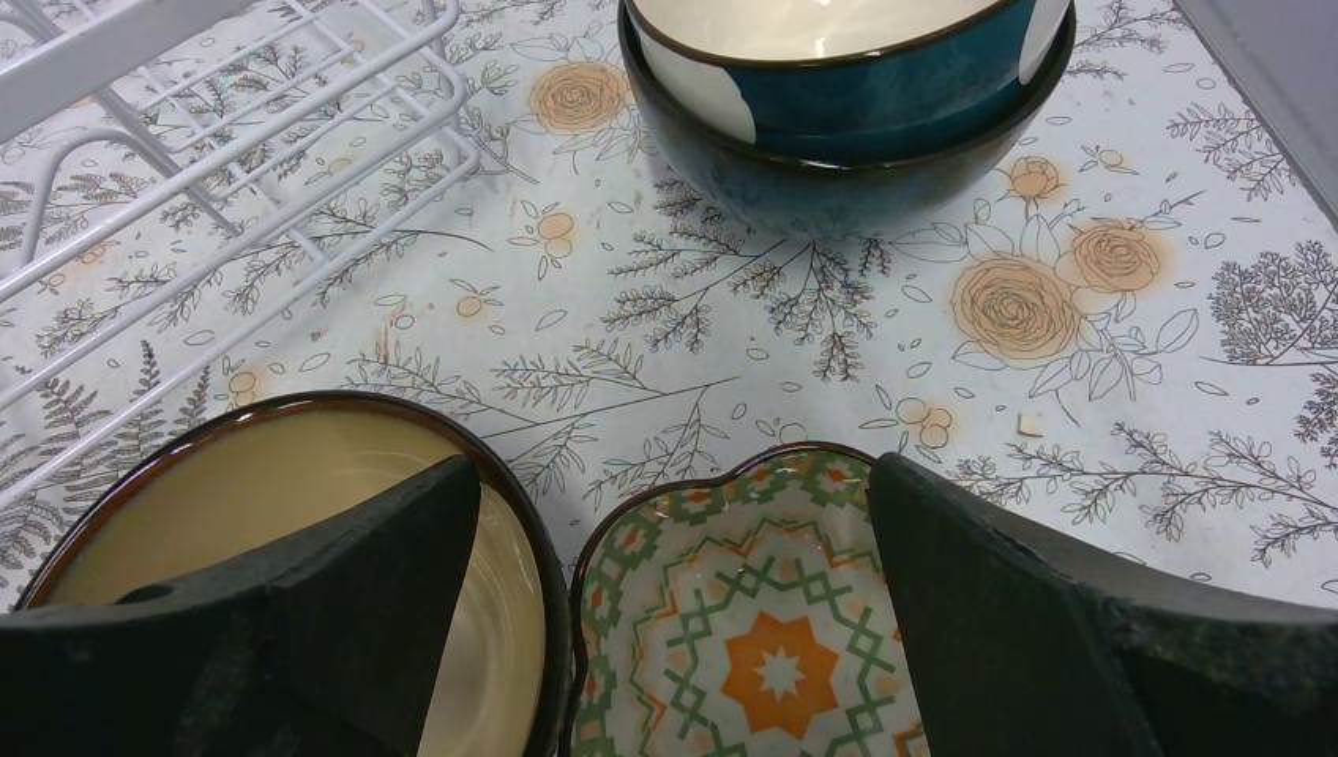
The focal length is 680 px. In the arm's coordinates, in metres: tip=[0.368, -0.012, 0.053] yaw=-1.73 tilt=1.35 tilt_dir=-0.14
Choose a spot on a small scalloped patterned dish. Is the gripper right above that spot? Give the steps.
Small scalloped patterned dish: at (731, 560)
Where the gripper would land: (675, 485)
Error right in the picture ≈ 0.012 m
Error up in the picture ≈ -0.014 m
Picture right, in the arm's axes = (cos(yaw), sin(yaw)) = (cos(-1.73), sin(-1.73)) = (-0.159, -0.987)
Picture up, in the arm's axes = (-sin(yaw), cos(yaw)) = (0.987, -0.159)
Move = error right × picture right + error up × picture up = 0.012 × (-0.159, -0.987) + (-0.014) × (0.987, -0.159) = (-0.016, -0.010) m
Goal = tip + move = (0.368, -0.012) + (-0.016, -0.010) = (0.352, -0.022) m
Distance to move = √((-0.016)² + (-0.010)²) = 0.019 m
Lined up (within 0.02 m)? 0.019 < 0.02, so yes
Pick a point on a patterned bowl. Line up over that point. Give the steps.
Patterned bowl: at (796, 197)
Where the gripper would land: (675, 485)
Error right in the picture ≈ 0.032 m
Error up in the picture ≈ 0.071 m
Picture right, in the arm's axes = (cos(yaw), sin(yaw)) = (cos(-1.73), sin(-1.73)) = (-0.159, -0.987)
Picture up, in the arm's axes = (-sin(yaw), cos(yaw)) = (0.987, -0.159)
Move = error right × picture right + error up × picture up = 0.032 × (-0.159, -0.987) + 0.071 × (0.987, -0.159) = (0.065, -0.043) m
Goal = tip + move = (0.368, -0.012) + (0.065, -0.043) = (0.433, -0.055) m
Distance to move = √(0.065² + (-0.043)²) = 0.078 m
Already lined up (within 0.02 m)? 0.078 ≥ 0.02, so no
